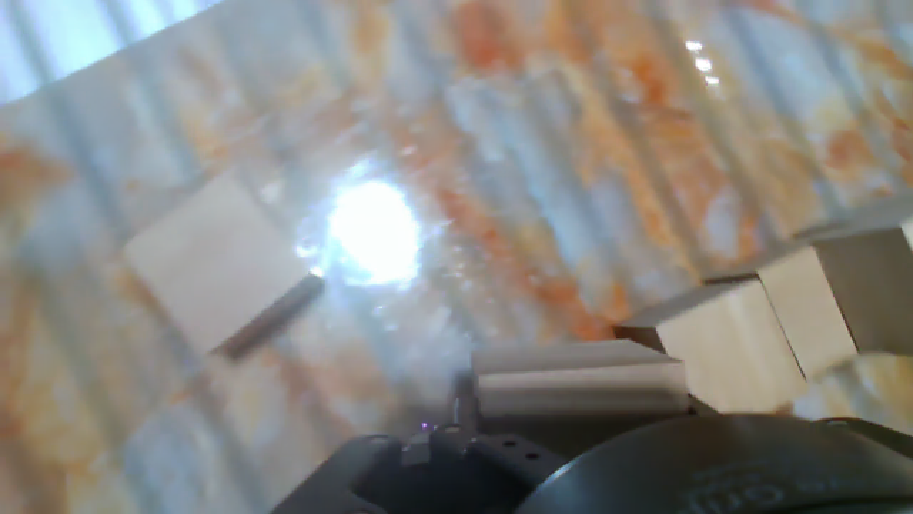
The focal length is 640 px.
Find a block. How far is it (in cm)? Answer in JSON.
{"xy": [220, 269], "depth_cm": 28.0}
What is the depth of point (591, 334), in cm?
36.1
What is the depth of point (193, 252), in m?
0.279
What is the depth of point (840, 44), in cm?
39.5
